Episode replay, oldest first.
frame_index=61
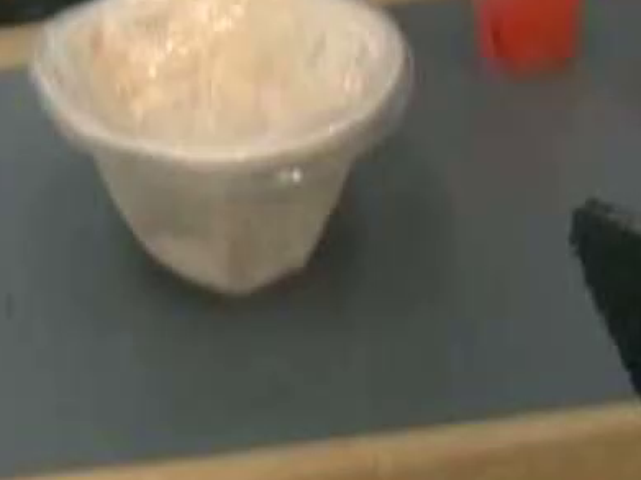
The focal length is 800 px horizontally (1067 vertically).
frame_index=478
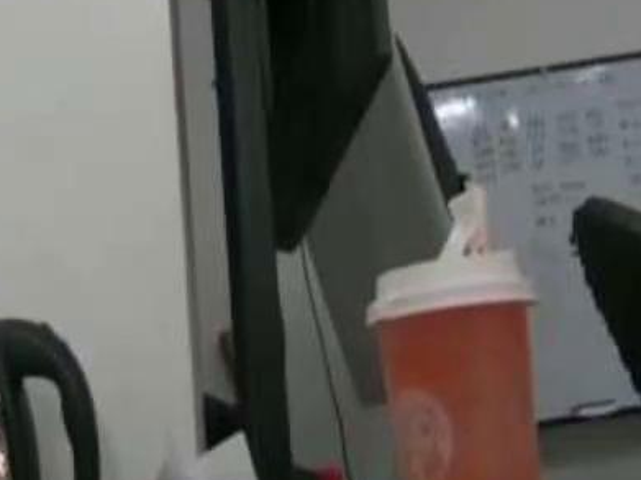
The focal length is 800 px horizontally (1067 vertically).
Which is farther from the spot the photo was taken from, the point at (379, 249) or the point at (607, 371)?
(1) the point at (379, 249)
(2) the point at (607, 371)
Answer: (2)
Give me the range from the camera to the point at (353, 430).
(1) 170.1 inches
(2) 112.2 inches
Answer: (2)
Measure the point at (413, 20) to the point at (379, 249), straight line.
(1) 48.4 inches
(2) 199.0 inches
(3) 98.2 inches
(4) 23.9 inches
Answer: (1)
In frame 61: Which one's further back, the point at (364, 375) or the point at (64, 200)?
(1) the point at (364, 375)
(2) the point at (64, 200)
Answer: (2)
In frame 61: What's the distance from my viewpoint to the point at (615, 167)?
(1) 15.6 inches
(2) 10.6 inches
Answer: (1)
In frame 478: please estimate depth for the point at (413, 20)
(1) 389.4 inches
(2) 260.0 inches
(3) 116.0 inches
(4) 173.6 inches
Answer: (3)
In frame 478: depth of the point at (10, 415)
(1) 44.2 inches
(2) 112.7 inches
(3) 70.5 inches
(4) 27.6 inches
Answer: (4)
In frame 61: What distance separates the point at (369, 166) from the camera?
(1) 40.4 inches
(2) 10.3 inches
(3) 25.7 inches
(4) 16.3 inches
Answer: (4)
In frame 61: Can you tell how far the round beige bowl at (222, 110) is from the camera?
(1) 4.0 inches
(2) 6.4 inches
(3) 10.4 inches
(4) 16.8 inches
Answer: (4)
